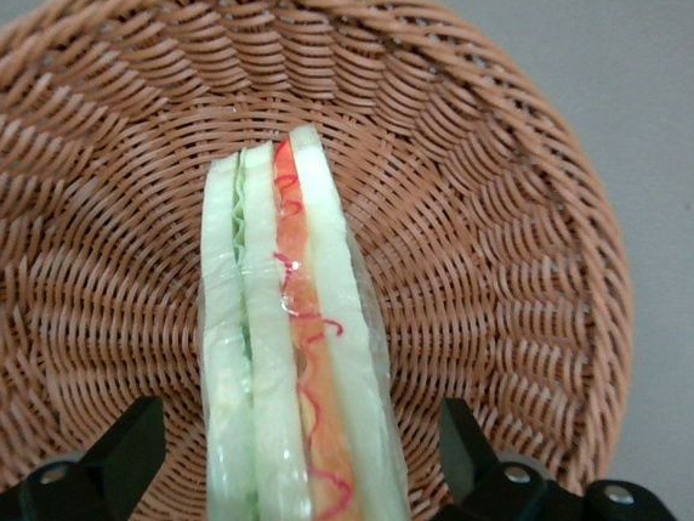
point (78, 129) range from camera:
7.5 inches.
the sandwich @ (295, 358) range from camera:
5.1 inches.
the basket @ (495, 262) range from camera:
8.5 inches.
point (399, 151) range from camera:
8.2 inches.
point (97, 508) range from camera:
3.5 inches.
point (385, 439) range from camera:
4.9 inches.
